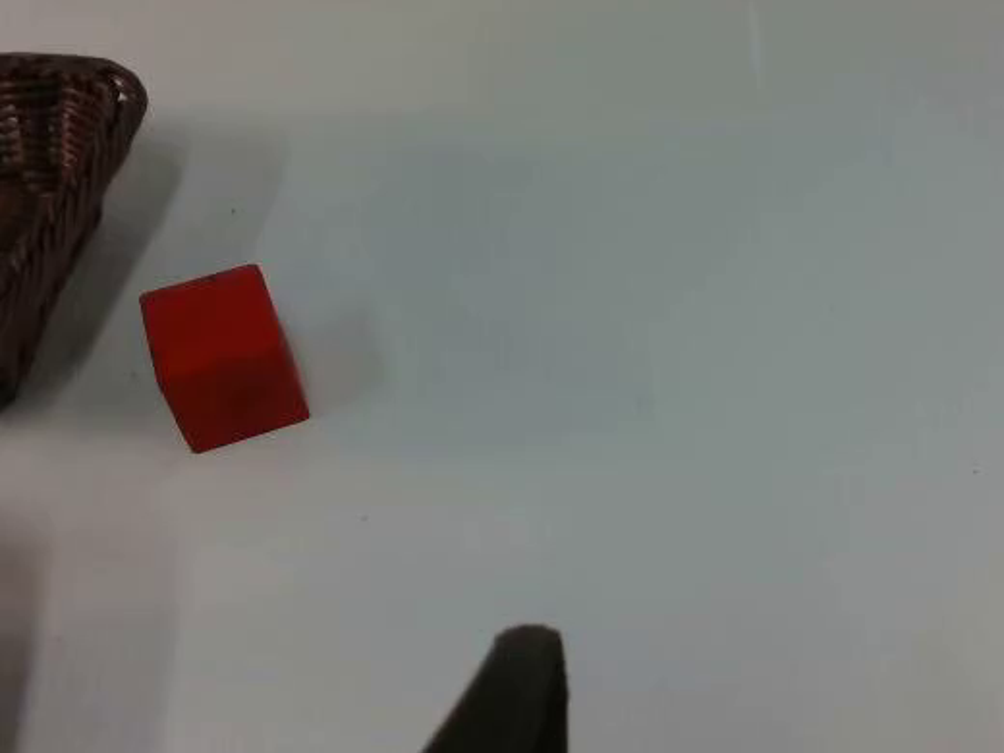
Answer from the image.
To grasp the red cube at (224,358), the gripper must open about 49 mm.
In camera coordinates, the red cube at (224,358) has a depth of 456 mm.
